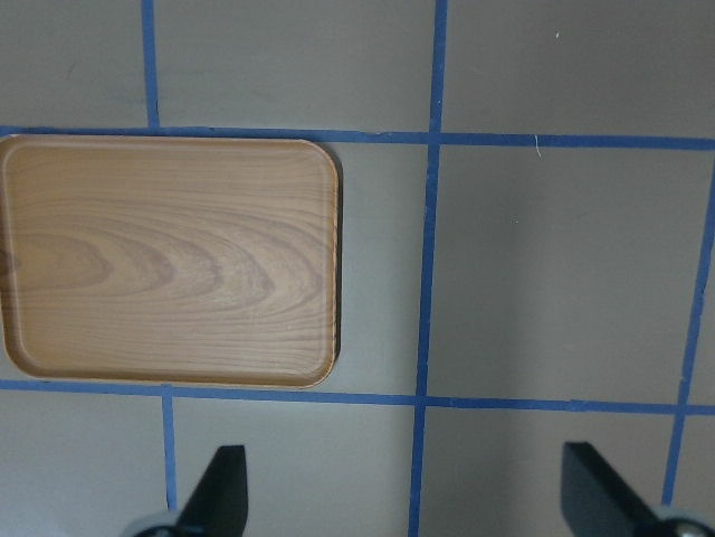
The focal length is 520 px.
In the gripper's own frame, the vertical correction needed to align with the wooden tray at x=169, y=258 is 3.5cm up.
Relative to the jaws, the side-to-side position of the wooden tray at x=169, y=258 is 18.6cm left.
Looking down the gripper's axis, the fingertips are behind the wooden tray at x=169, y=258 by 31.3cm.
